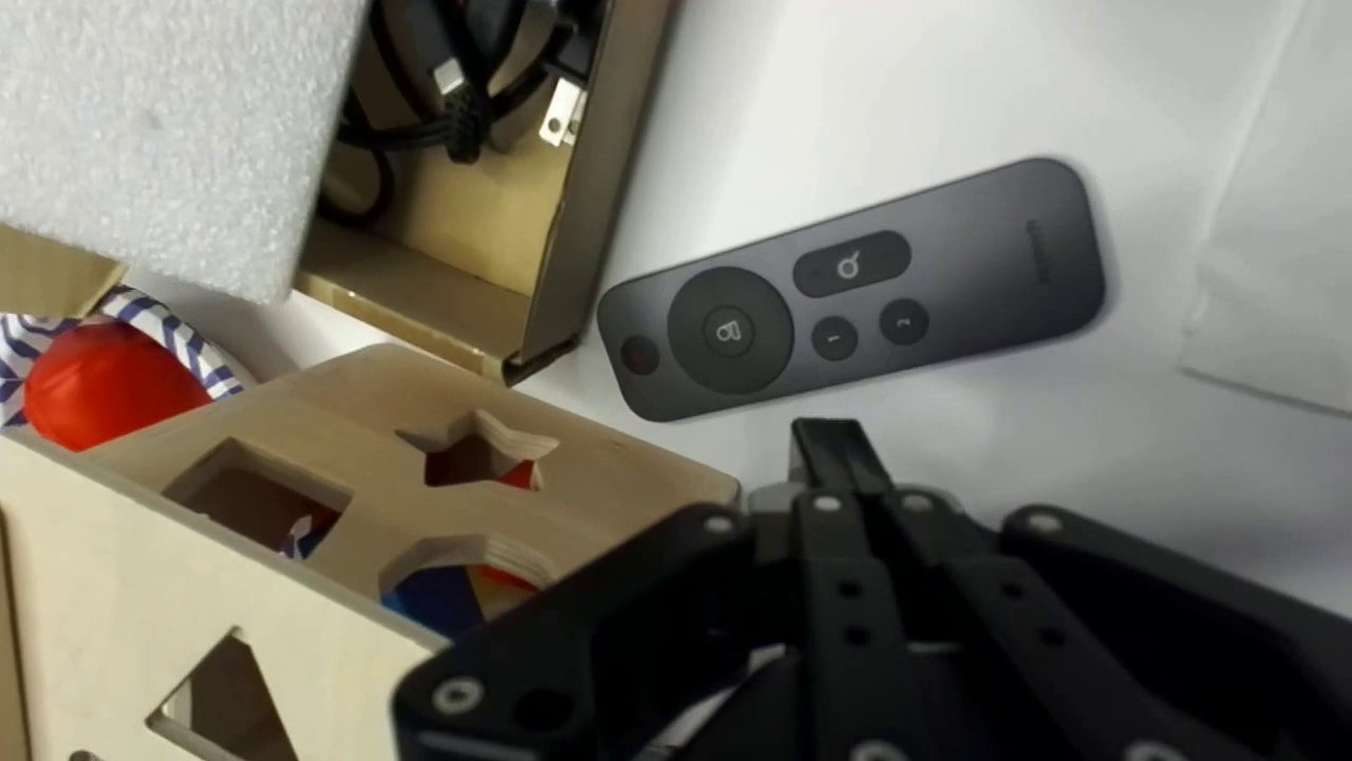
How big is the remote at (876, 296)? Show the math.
Actual size: about 14.2 cm
Edges: (616, 374), (1094, 232)
Apparent size = sqrt((1094 - 616)^2 + (374 - 232)^2) = 499 px
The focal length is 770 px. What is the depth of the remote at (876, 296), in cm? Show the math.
Depth = focal length * actual size / apparent size = 770 * 14.2 / 499 = 21.9 cm
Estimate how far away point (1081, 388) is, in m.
0.21
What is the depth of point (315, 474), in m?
0.20
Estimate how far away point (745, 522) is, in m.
0.12
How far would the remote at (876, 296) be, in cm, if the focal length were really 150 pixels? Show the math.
Depth = focal length * actual size / apparent size = 150 * 14.2 / 499 = 4.3 cm
